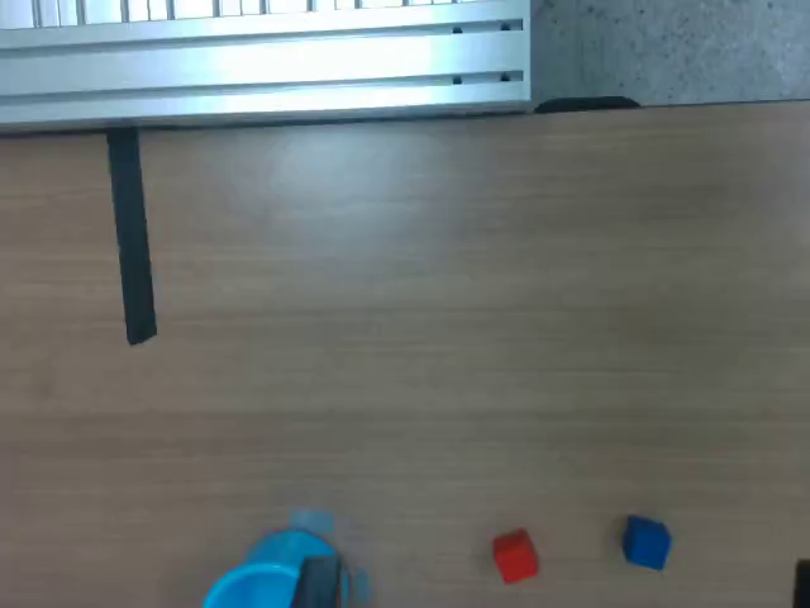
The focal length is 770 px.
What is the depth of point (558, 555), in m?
0.583
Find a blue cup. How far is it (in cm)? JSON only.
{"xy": [258, 585], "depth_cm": 60.0}
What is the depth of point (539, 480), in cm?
57.6
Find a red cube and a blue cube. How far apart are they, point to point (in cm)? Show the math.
Red cube: pixel (514, 555), depth ≈ 55.9 cm
Blue cube: pixel (647, 540), depth ≈ 54.8 cm
Offset across the image ≈ 9.3 cm
Depth offset = 55.9 - 54.8 = 1.1 cm
Distance = √(offset across the image² + depth offset²) = √(9.3² + 1.1²) = 9.4 cm
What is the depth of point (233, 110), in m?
0.495
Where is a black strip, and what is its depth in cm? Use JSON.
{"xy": [130, 241], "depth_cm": 57.7}
